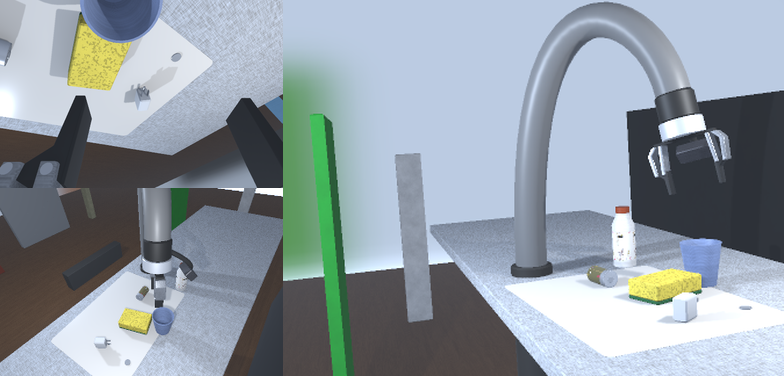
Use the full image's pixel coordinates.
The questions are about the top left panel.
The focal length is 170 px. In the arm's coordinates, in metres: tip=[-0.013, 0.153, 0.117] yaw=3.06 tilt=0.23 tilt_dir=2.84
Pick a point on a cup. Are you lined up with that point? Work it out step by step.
Cup: pixel (121, 3)
Where the gripper would land: (118, 0)
Error right in the image: about 0.003 m
Error up in the image: about -0.001 m
Image right, in the arm's axes = (cos(yaw), sin(yaw)) = (cos(3.06), sin(3.06)) = (-0.997, 0.082)
Image up, in the arm's axes = (-sin(yaw), cos(yaw)) = (-0.082, -0.997)
Move = error right * image right + error up * image up = 0.003 * (-0.997, 0.082) + (-0.001) * (-0.082, -0.997) = (-0.003, 0.001) m
Target = tip + move = (-0.013, 0.153) + (-0.003, 0.001) = (-0.016, 0.154) m
Length of the move = sqrt((-0.003)^2 + 0.001^2) = 0.003 m
Lined up (within 0.02 m)? 0.003 < 0.02, so yes
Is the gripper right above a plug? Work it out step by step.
Plug: pixel (142, 99)
Where the gripper would land: (118, 0)
Error right in the image: about 0.035 m
Error up in the image: about -0.180 m
Image right, in the arm's axes = (cos(yaw), sin(yaw)) = (cos(3.06), sin(3.06)) = (-0.997, 0.082)
Image up, in the arm's axes = (-sin(yaw), cos(yaw)) = (-0.082, -0.997)
Move = error right * image right + error up * image up = 0.035 * (-0.997, 0.082) + (-0.180) * (-0.082, -0.997) = (-0.020, 0.182) m
Target = tip + move = (-0.013, 0.153) + (-0.020, 0.182) = (-0.033, 0.335) m
Length of the move = sqrt((-0.020)^2 + 0.182^2) = 0.183 m
Lined up (within 0.02 m)? 0.183 >= 0.02, so no
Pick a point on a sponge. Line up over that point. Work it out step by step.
Sponge: pixel (94, 59)
Where the gripper would land: (118, 0)
Error right in the image: about -0.044 m
Error up in the image: about -0.067 m
Image right, in the arm's axes = (cos(yaw), sin(yaw)) = (cos(3.06), sin(3.06)) = (-0.997, 0.082)
Image up, in the arm's axes = (-sin(yaw), cos(yaw)) = (-0.082, -0.997)
Move = error right * image right + error up * image up = -0.044 * (-0.997, 0.082) + (-0.067) * (-0.082, -0.997) = (0.049, 0.063) m
Target = tip + move = (-0.013, 0.153) + (0.049, 0.063) = (0.036, 0.216) m
Length of the move = sqrt(0.049^2 + 0.063^2) = 0.080 m
Lined up already (within 0.02 m)? 0.080 >= 0.02, so no
